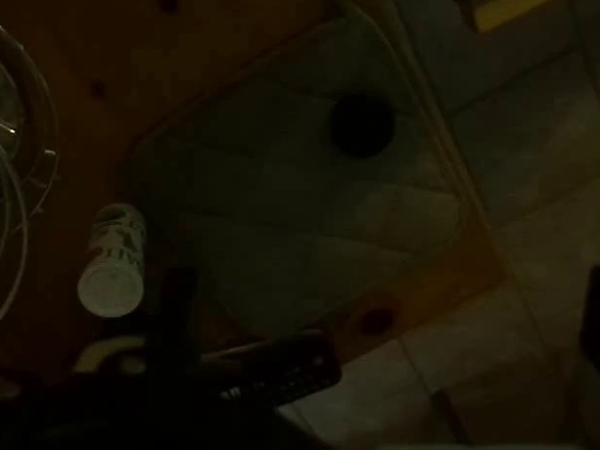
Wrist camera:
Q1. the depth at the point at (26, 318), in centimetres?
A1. ~56 cm

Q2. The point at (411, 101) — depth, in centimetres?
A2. ~51 cm

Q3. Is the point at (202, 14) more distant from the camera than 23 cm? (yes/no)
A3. yes

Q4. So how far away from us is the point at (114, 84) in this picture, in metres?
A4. ~0.48 m

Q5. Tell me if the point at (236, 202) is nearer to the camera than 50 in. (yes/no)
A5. yes

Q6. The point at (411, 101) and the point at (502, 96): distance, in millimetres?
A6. ~1023 mm

